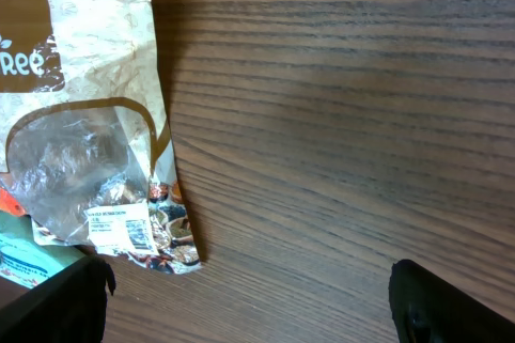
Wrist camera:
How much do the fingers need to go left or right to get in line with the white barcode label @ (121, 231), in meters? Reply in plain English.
The lateral move that lines the hand up with the white barcode label @ (121, 231) is 0.093 meters left.
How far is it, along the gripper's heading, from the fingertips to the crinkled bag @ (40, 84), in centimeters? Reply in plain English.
Depth-wise, along the approach, the crinkled bag @ (40, 84) lies in front of the fingers by 8.9 centimeters.
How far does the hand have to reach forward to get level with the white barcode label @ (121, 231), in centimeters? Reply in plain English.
For the fingertips to be even with the white barcode label @ (121, 231), the arm must advance 11.9 centimeters.
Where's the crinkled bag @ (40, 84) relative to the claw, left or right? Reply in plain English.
Relative to the gripper, the crinkled bag @ (40, 84) is on the left.
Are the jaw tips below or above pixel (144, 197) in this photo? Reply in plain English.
The jaw tips appear below pixel (144, 197) in the photo.
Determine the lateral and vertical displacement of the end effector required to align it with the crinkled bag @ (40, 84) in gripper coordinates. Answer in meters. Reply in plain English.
The alignment correction needed for the crinkled bag @ (40, 84) in the tool frame is 0.104 meters left and 0.031 meters up.
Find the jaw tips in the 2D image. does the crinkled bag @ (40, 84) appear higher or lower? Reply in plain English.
In the 2D image, the crinkled bag @ (40, 84) appears higher than the jaw tips.
